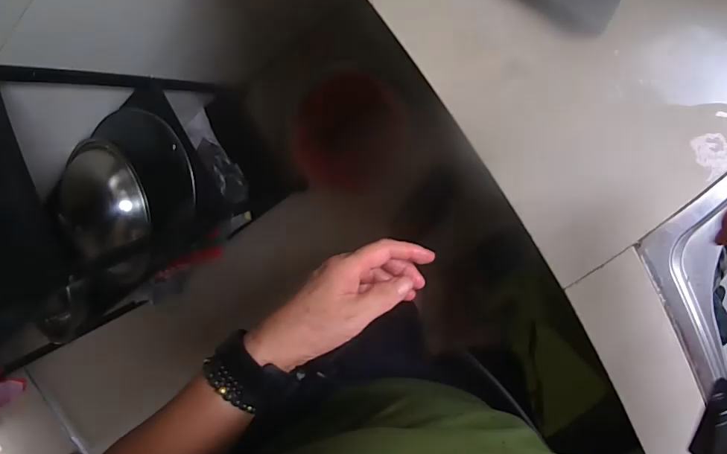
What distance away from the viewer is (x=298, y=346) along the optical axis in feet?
1.015

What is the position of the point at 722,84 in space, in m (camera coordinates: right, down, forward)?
(0.298, -0.105, 0.280)

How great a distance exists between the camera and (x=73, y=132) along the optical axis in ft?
2.973

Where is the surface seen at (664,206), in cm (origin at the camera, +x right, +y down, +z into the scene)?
(25.0, -0.8, 32.2)

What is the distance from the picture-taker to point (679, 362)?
0.347 meters

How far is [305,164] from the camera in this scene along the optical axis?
114.4 centimetres

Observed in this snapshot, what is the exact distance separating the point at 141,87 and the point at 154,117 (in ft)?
0.281

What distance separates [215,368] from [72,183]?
782 millimetres

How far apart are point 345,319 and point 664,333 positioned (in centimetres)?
29.0

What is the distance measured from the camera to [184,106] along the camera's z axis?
3.723ft

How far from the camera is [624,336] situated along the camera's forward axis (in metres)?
0.355

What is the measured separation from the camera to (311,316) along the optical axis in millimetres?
311

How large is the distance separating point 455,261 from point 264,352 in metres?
0.853

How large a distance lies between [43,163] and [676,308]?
127.6 centimetres

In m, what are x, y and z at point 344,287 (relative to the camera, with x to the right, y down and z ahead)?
(-0.014, 0.043, 0.329)

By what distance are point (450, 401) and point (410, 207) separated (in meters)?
0.804

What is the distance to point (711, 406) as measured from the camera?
0.215 metres

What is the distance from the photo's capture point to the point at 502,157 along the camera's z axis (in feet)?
1.134
